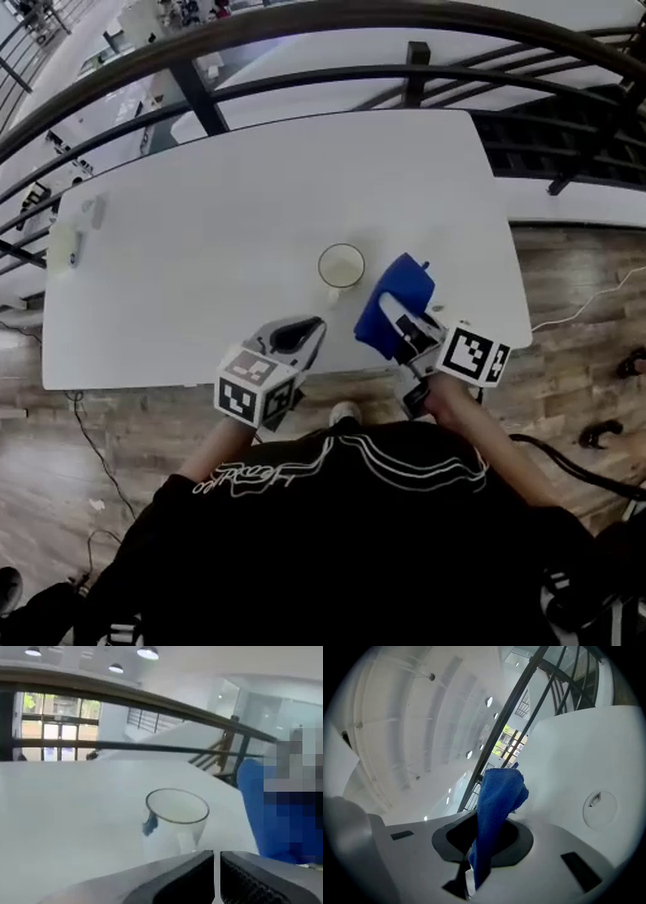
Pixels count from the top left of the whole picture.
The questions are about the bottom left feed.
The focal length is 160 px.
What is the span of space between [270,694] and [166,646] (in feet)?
12.418

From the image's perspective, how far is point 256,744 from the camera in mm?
3872

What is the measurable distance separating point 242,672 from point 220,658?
778mm

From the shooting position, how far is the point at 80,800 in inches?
13.93

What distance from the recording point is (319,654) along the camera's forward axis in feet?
4.803

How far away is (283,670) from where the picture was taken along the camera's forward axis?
208.9cm

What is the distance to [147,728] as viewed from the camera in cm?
658.6

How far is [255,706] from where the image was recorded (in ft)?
13.904

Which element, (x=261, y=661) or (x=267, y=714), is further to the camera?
(x=267, y=714)

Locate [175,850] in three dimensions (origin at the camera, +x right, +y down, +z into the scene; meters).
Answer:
(0.014, 0.095, 0.198)

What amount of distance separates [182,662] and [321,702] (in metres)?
4.075

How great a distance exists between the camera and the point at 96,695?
58.9 centimetres

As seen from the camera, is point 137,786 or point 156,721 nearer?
point 137,786

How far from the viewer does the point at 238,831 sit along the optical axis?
32.1 cm

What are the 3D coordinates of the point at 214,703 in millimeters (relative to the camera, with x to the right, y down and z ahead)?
(1341, -1946, 4019)

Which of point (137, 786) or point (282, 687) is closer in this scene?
point (137, 786)

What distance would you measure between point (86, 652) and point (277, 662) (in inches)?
241.28

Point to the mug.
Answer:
(176, 817)
